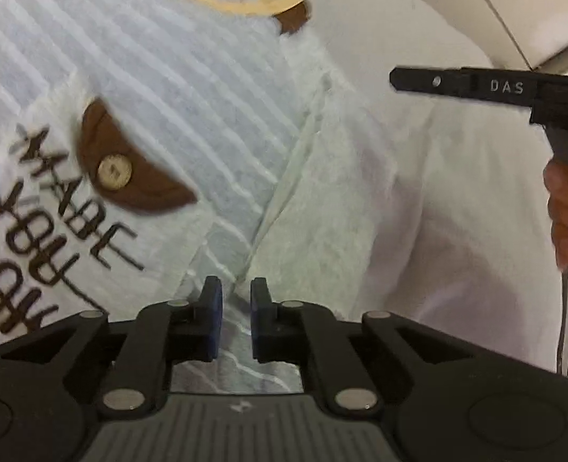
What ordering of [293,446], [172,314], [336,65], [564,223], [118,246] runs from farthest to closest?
[336,65], [564,223], [118,246], [172,314], [293,446]

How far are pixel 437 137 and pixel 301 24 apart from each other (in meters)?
0.186

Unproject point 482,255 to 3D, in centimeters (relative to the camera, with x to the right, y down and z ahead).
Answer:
(17.0, 2.3, 30.9)

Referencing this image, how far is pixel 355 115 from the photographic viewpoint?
26.9cm

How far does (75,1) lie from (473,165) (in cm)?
38.7

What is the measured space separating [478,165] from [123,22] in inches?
14.73

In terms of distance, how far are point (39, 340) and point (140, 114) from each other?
0.102 m

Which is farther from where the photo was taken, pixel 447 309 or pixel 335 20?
pixel 335 20

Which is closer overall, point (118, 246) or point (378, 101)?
point (118, 246)

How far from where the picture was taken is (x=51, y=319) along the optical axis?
107 mm

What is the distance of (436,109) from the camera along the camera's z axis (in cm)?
41.1

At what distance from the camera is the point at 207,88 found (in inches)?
6.81

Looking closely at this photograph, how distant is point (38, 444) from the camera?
4.5 centimetres

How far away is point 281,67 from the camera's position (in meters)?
0.224

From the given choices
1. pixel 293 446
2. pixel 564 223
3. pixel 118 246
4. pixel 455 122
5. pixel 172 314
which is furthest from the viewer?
pixel 455 122

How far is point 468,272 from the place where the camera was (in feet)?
0.944

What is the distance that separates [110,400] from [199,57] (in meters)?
0.163

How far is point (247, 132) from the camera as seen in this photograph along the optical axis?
0.181 metres

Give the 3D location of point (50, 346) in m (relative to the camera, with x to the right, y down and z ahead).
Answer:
(-0.054, 0.028, 0.078)

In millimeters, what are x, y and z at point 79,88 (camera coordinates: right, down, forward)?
(-80, -56, 134)

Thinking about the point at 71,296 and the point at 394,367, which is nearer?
the point at 394,367

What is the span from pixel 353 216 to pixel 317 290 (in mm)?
57

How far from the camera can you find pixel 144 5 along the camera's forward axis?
0.163 m
